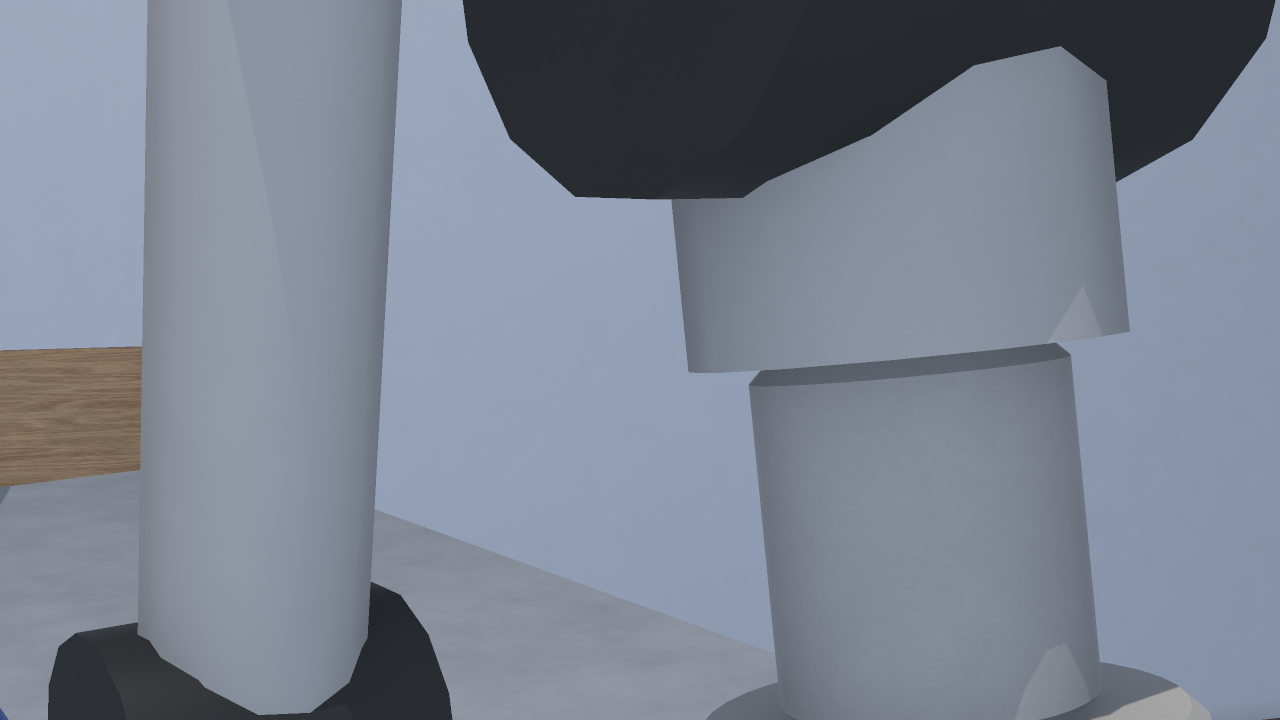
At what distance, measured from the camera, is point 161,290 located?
17.42 inches

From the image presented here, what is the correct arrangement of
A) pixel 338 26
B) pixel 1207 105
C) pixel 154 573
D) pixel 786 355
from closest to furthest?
pixel 786 355
pixel 1207 105
pixel 338 26
pixel 154 573

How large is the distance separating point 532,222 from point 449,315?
20.2cm

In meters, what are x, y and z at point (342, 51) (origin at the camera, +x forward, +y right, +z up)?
(0.426, -0.079, 0.082)

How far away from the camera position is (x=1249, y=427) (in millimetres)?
3040

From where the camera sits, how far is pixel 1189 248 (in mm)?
2952

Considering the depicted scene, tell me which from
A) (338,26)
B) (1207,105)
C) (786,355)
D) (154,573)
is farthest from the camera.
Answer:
(154,573)

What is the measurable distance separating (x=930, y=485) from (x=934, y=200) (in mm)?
41

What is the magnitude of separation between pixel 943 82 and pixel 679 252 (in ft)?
0.17

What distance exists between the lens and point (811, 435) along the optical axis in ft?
0.79

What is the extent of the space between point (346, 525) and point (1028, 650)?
0.899 ft

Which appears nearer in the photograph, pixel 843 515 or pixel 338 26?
pixel 843 515

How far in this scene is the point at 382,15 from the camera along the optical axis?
435 mm

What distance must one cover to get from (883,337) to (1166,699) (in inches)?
3.11

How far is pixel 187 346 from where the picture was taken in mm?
441

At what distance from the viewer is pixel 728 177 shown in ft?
0.73

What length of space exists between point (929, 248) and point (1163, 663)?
3.05 metres

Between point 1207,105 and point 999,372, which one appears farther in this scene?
point 1207,105

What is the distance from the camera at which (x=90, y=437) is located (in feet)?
6.63

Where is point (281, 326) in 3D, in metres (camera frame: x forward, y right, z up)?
(0.438, -0.098, 0.009)

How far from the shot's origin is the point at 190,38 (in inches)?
16.55

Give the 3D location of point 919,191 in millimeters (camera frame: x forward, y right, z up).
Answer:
(222, 39, 23)
